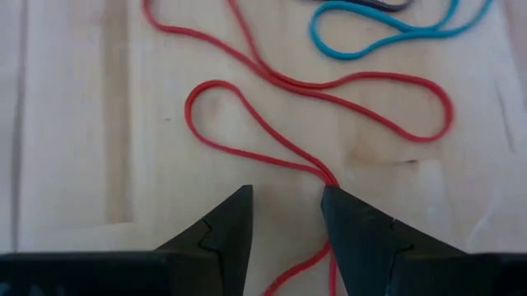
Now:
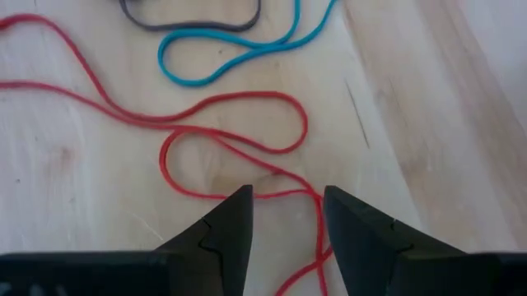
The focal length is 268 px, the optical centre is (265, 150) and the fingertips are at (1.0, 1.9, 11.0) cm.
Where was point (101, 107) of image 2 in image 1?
[251, 63]
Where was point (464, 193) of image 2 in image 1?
out of view
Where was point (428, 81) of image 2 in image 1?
out of view
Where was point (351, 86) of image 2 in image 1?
[500, 86]
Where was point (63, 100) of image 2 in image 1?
[217, 51]
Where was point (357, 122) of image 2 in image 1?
[502, 125]
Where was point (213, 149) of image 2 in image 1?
[353, 124]
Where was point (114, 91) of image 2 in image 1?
[263, 50]
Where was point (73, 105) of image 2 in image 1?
[226, 57]
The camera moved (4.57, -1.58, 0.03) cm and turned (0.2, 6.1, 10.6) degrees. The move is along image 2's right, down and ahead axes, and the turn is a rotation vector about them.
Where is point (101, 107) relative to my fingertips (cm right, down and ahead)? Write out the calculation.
Same point in image 1: (251, 63)
Lens distortion: small
Corrected for the turn = (251, 63) rotated by (-0.2, -6.1, -10.6) degrees = (206, 70)
Disparity in x = 206 - 101 = 105 px
Pixels from centre = 206 - 265 = -59 px
Depth = (focal length · move right - pixels from centre · move ahead) / disparity = (268 · 4.57 - (-59) · 0.03) / 105 = (1224.76 - (-1.77)) / 105 = 1226.53 / 105 = 11.7 cm
Right of the camera = (x - centre x) · depth / focal length = (101 - 265) · 11.7 / 268 = -7.2 cm
Down from the camera = (y - centre y) · depth / focal length = (107 - 150) · 11.7 / 268 = -1.9 cm
From the fingertips = (right, down, depth) - fingertips = (-7.2, -1.9, 11.7) - (1.0, 1.9, 11.0) = (-8.2, -3.8, 0.7) cm
Would the fingertips close on that exact spot? no
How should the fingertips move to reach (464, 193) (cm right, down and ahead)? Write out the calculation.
Same point in image 1: out of view, so can't triangulate
Estimated depth ≈ 13.0 cm
Right of the camera = (x - centre x) · depth / focal length = (464 - 265) · 13.0 / 268 = 9.7 cm
Down from the camera = (y - centre y) · depth / focal length = (193 - 150) · 13.0 / 268 = 2.1 cm
From the fingertips = (right, down, depth) - fingertips = (9.7, 2.1, 13.0) - (1.0, 1.9, 11.0) = (8.7, 0.2, 2.0) cm
Would the fingertips close on that exact spot? no
